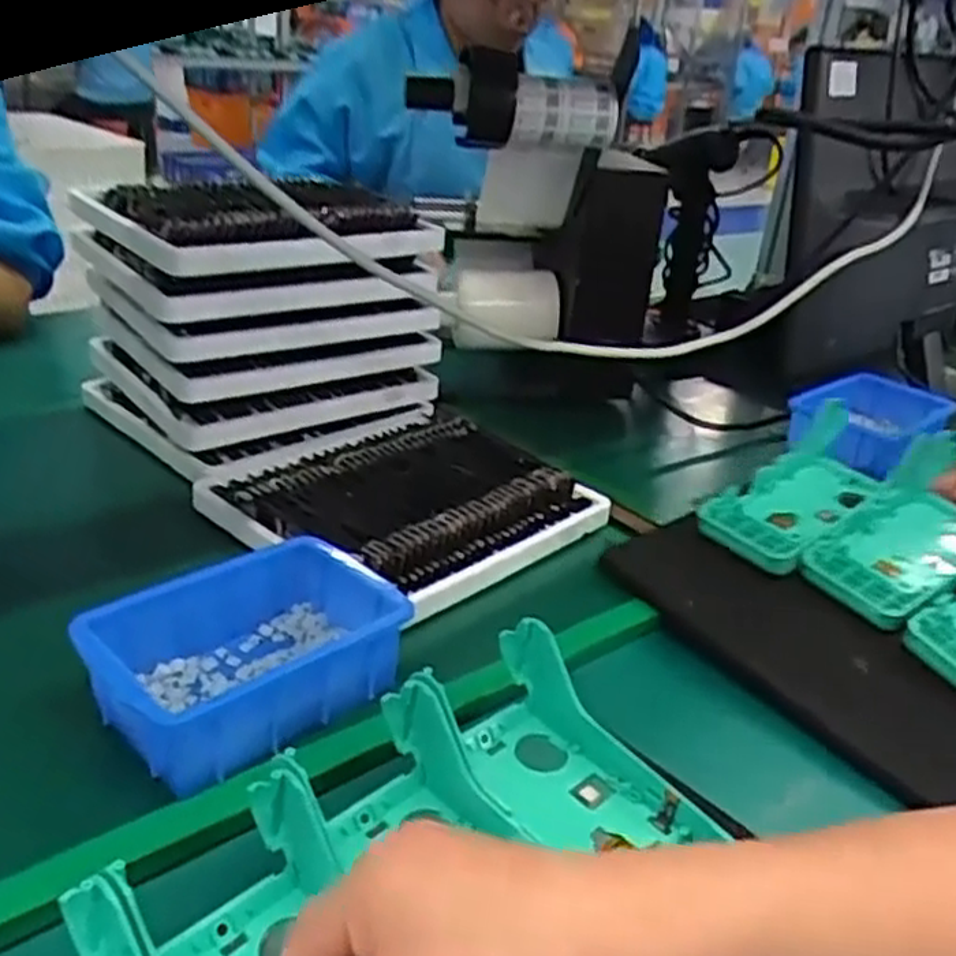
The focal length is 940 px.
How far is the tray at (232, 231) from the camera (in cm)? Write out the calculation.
Endpoints: (106, 235), (435, 226)
Real size ≈ 25.8 cm
Size in the image = √((435 − 106)² + (235 − 226)²) = 329 px
Depth = focal length × real size / size in the image = 940 × 25.8 / 329 = 73.7 cm
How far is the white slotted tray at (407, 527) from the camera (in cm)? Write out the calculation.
Endpoints: (194, 486), (610, 516)
Real size ≈ 29.8 cm
Size in the image = √((610 − 194)² + (516 − 486)²) = 417 px
Depth = focal length × real size / size in the image = 940 × 29.8 / 417 = 67.2 cm
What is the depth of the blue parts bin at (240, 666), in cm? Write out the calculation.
Endpoints: (103, 722), (387, 581)
Real size ≈ 16.3 cm
Size in the image = √((387 − 103)² + (722 − 581)²) = 317 px
Depth = focal length × real size / size in the image = 940 × 16.3 / 317 = 48.3 cm
